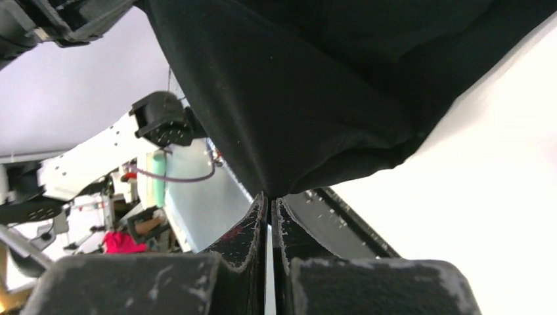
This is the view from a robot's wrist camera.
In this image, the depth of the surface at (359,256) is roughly 33.5 centimetres.
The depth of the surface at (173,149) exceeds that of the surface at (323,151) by 66.9 centimetres.
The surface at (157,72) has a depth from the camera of 75.1 centimetres.
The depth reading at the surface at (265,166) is 16.5 centimetres.
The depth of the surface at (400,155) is 26.8 centimetres.
